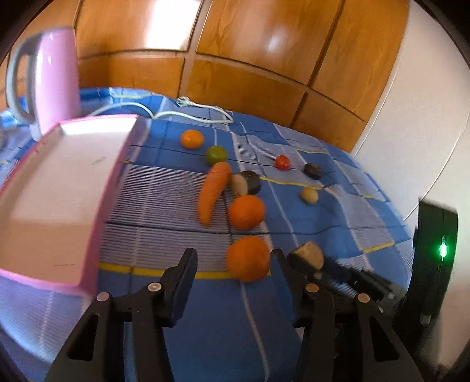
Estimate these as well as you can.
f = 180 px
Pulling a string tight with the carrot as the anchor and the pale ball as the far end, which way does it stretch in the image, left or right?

Right.

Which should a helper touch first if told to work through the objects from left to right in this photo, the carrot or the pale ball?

The carrot.

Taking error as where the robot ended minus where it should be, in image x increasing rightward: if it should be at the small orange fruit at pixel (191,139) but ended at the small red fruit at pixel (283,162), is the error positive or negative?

Positive.

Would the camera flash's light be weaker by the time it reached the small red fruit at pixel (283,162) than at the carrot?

Yes.

